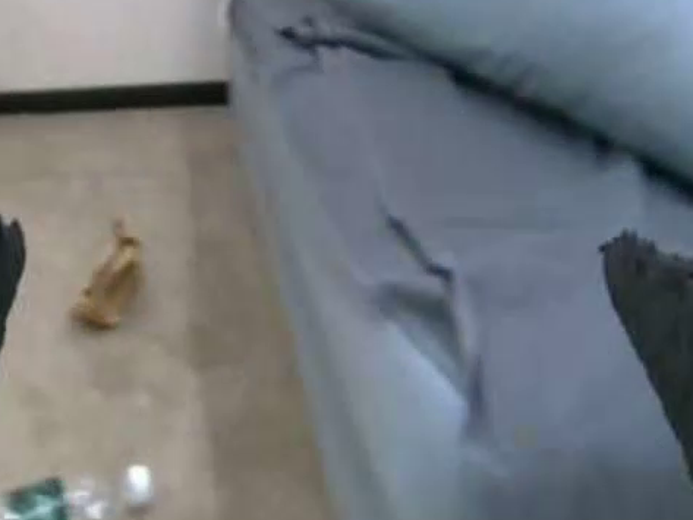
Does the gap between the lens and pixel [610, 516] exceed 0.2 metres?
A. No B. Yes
B
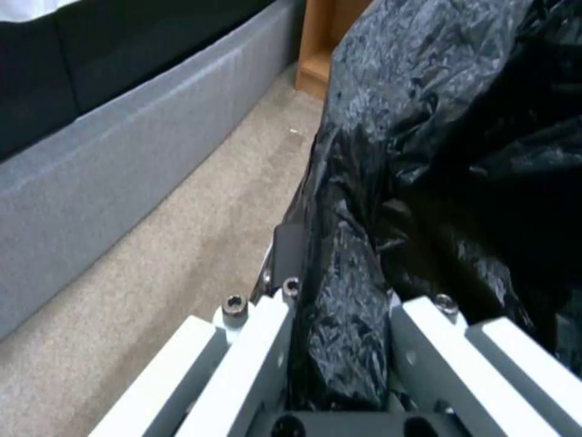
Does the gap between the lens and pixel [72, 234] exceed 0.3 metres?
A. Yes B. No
A
